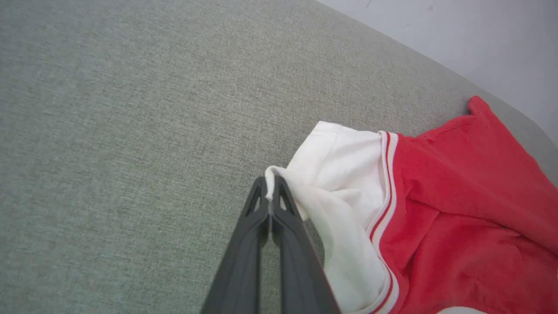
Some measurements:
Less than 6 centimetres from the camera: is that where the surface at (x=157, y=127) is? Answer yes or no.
no
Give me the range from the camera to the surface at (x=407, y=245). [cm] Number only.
15.6
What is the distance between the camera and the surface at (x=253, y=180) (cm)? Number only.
14.6
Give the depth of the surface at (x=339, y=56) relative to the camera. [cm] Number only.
24.1
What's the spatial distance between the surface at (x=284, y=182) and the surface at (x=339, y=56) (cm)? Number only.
20.1
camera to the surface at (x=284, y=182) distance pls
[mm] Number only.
95
